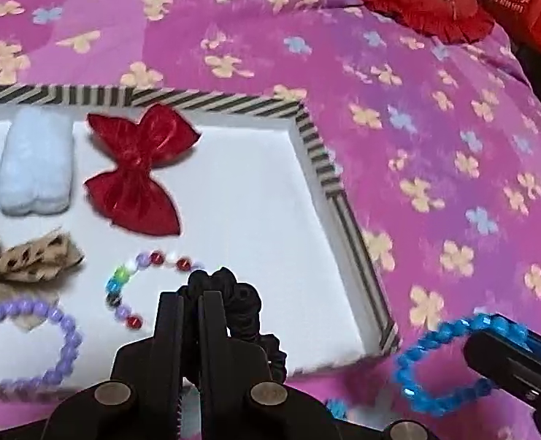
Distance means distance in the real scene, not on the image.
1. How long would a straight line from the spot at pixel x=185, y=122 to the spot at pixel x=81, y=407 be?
About 11.2 in.
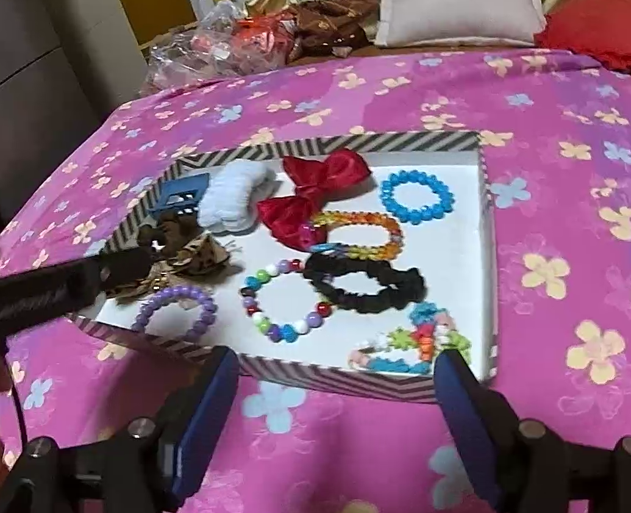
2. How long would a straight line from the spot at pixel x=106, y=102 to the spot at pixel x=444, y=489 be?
About 78.6 in.
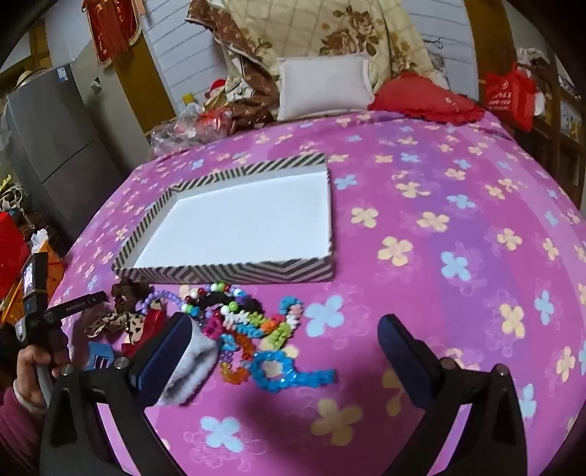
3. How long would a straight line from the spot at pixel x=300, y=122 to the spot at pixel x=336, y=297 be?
About 24.0 in.
